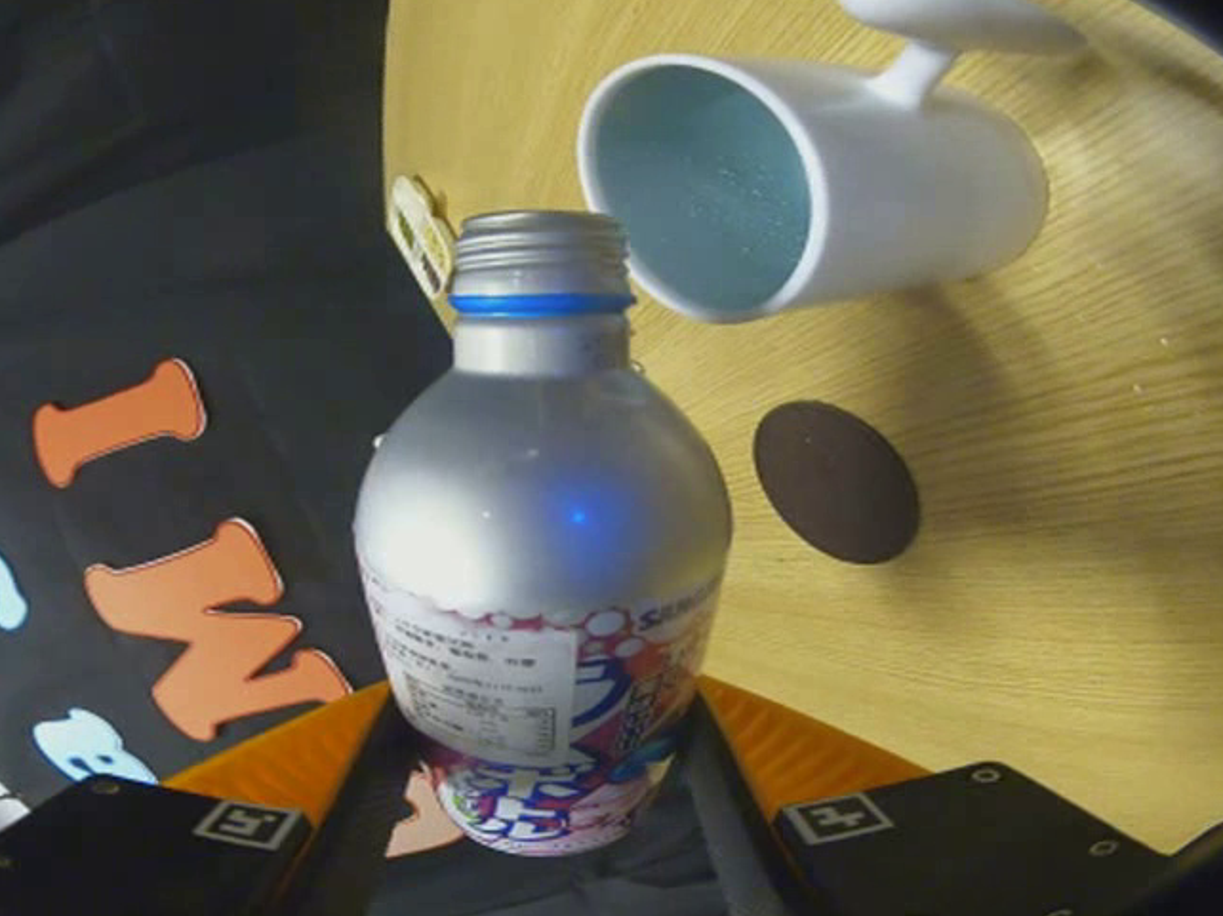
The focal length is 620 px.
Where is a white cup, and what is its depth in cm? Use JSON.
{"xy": [842, 195], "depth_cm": 7.8}
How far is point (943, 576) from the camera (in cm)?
18.1
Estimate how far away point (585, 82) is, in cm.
21.0
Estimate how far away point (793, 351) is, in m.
0.20
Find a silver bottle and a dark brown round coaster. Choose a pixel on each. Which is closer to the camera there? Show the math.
Silver bottle: at (547, 496), depth ≈ 8.4 cm
Dark brown round coaster: at (835, 477), depth ≈ 21.1 cm
Compare the depths: 8.4 < 21.1
Closer to the camera: silver bottle
